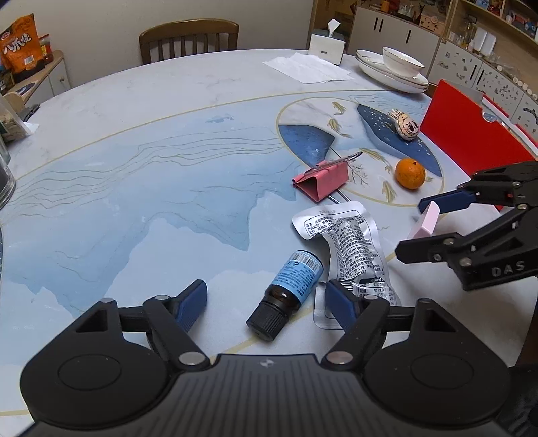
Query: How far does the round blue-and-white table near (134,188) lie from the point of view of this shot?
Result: 0.219m
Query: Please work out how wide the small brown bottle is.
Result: 0.023m
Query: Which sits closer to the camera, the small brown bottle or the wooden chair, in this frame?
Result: The small brown bottle
